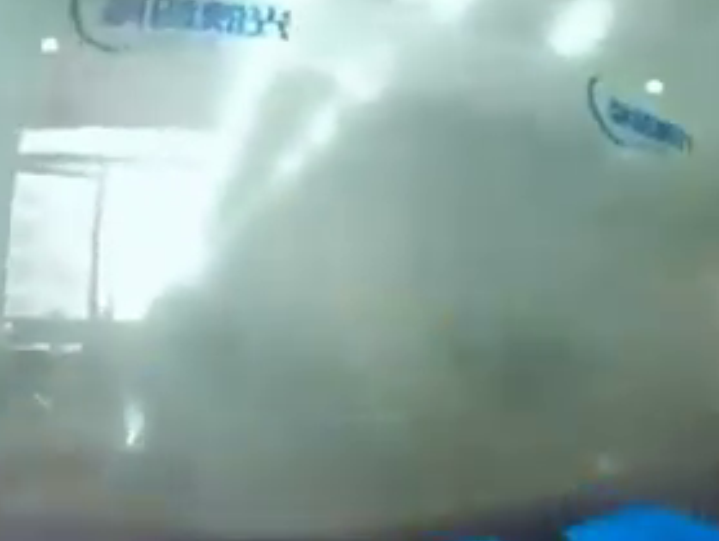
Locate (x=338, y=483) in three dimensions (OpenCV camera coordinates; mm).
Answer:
(-23, 216, 530)

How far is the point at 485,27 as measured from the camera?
0.629 metres

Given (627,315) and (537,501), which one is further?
(627,315)

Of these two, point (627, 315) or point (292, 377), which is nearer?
point (292, 377)

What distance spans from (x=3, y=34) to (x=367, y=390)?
0.539 meters

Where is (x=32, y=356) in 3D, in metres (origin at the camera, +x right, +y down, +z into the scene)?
(-0.304, 0.069, 0.439)

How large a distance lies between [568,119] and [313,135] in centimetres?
34.5

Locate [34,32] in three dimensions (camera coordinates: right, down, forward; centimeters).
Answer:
(-32.9, -25.5, 45.0)

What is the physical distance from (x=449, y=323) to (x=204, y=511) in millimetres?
322

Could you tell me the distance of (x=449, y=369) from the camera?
0.580 metres

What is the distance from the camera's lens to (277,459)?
511mm

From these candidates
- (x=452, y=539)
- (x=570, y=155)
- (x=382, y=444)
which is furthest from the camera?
(x=570, y=155)

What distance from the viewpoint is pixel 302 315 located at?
529 millimetres

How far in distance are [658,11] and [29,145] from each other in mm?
938

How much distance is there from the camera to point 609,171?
687 millimetres

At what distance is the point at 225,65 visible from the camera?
51.6 centimetres

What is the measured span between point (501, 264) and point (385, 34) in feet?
0.962

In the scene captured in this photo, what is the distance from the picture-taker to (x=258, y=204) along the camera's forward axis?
1.709 ft

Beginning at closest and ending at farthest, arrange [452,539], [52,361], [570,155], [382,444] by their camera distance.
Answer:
1. [52,361]
2. [452,539]
3. [382,444]
4. [570,155]

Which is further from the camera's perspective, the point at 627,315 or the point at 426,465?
the point at 627,315

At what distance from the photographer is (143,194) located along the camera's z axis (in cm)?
48.4

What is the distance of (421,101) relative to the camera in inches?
23.18

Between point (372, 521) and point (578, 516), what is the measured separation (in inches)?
9.17
